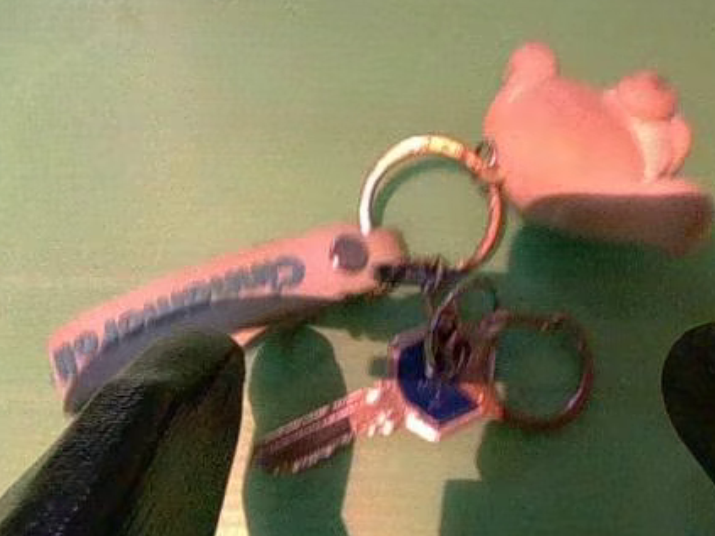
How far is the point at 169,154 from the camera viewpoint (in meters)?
0.14

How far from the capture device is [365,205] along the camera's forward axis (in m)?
0.13

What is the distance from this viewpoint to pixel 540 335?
0.12 meters

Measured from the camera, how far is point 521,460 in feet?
0.36

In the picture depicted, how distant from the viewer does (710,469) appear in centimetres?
9.0

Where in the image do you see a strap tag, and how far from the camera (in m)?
(220, 311), 0.113 m

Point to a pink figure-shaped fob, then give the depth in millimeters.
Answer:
(594,149), 108 millimeters

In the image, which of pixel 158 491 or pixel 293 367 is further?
pixel 293 367

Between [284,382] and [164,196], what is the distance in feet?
0.15

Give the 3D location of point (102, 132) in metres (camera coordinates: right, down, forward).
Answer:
(-0.052, -0.027, 0.144)

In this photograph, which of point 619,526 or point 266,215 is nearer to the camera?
point 619,526

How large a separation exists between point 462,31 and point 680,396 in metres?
0.09

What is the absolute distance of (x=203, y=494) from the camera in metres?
0.08

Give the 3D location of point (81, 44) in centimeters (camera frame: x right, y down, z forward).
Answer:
(-5.8, -4.7, 15.1)

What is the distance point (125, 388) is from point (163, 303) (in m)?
0.04

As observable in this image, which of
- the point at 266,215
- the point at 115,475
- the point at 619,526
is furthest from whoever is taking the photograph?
the point at 266,215

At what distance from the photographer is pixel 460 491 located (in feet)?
0.36

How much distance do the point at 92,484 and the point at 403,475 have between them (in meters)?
0.06

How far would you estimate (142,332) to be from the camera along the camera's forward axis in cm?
11.3
